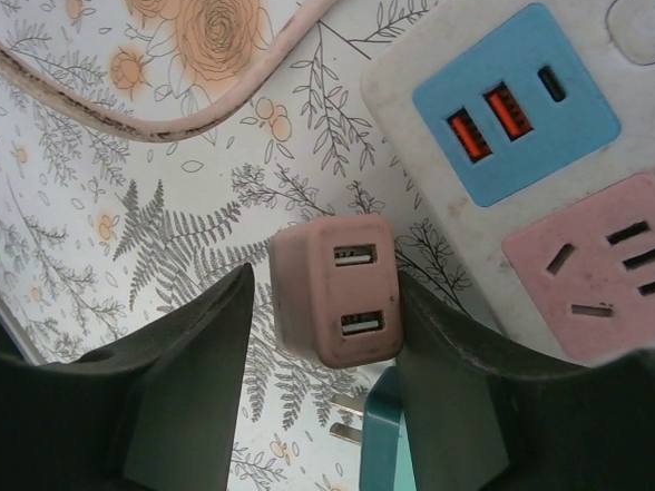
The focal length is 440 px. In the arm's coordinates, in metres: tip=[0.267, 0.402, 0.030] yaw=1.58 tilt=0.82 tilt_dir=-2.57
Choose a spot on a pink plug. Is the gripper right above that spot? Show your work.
Pink plug: at (336, 291)
Spot straight below the gripper: (320, 278)
Error right in the image ~ 0.021 m
Error up in the image ~ 0.008 m (measured parallel to the ground, though from here the point appears below the landing spot)
Image right, in the arm's axes = (cos(yaw), sin(yaw)) = (cos(1.58), sin(1.58)) = (-0.009, 1.000)
Image up, in the arm's axes = (-sin(yaw), cos(yaw)) = (-1.000, -0.009)
Move = error right * image right + error up * image up = 0.021 * (-0.009, 1.000) + 0.008 * (-1.000, -0.009) = (-0.008, 0.021) m
Target = tip + move = (0.267, 0.402) + (-0.008, 0.021) = (0.259, 0.423) m
Distance to move = sqrt((-0.008)**2 + 0.021**2) = 0.022 m
Lined up (within 0.02 m)? 0.022 >= 0.02, so no
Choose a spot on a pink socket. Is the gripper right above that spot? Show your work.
Pink socket: at (602, 264)
Spot straight below the gripper: (320, 278)
Error right in the image ~ 0.079 m
Error up in the image ~ 0.020 m
Image right, in the arm's axes = (cos(yaw), sin(yaw)) = (cos(1.58), sin(1.58)) = (-0.009, 1.000)
Image up, in the arm's axes = (-sin(yaw), cos(yaw)) = (-1.000, -0.009)
Move = error right * image right + error up * image up = 0.079 * (-0.009, 1.000) + 0.020 * (-1.000, -0.009) = (-0.021, 0.079) m
Target = tip + move = (0.267, 0.402) + (-0.021, 0.079) = (0.246, 0.481) m
Distance to move = sqrt((-0.021)**2 + 0.079**2) = 0.082 m
Lined up (within 0.02 m)? 0.082 >= 0.02, so no
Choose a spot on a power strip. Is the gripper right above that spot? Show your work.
Power strip: at (501, 124)
Spot straight below the gripper: (320, 278)
Error right in the image ~ 0.056 m
Error up in the image ~ 0.050 m
Image right, in the arm's axes = (cos(yaw), sin(yaw)) = (cos(1.58), sin(1.58)) = (-0.009, 1.000)
Image up, in the arm's axes = (-sin(yaw), cos(yaw)) = (-1.000, -0.009)
Move = error right * image right + error up * image up = 0.056 * (-0.009, 1.000) + 0.050 * (-1.000, -0.009) = (-0.051, 0.056) m
Target = tip + move = (0.267, 0.402) + (-0.051, 0.056) = (0.216, 0.458) m
Distance to move = sqrt((-0.051)**2 + 0.056**2) = 0.076 m
Lined up (within 0.02 m)? 0.076 >= 0.02, so no
